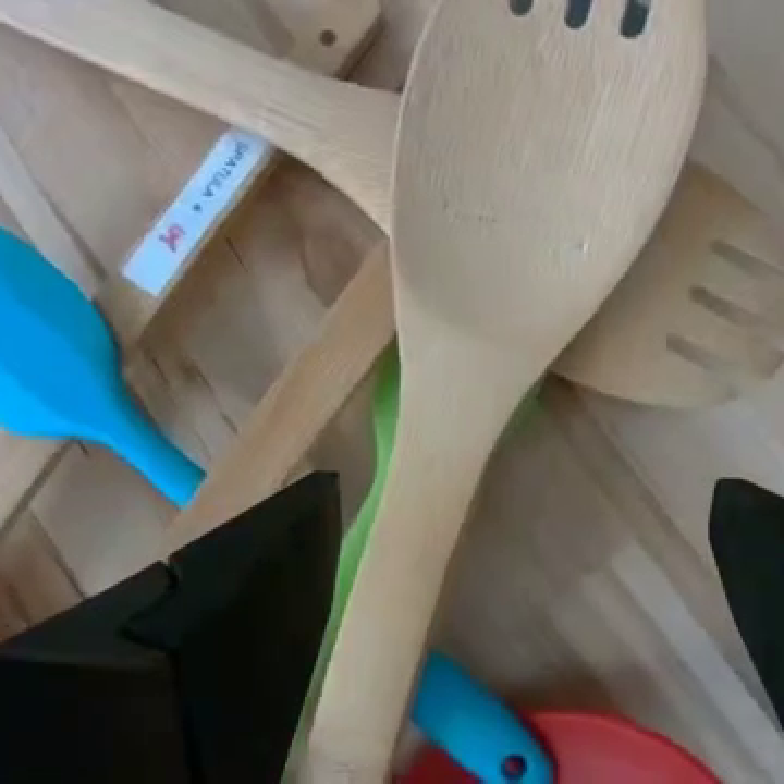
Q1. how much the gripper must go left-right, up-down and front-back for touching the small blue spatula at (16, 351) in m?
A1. left by 0.117 meters / up by 0.009 meters / forward by 0.063 meters

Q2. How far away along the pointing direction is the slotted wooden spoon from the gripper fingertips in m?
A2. 0.055 meters

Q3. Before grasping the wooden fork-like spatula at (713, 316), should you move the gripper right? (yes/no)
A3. yes

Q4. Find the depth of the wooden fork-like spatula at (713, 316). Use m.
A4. 0.155 meters

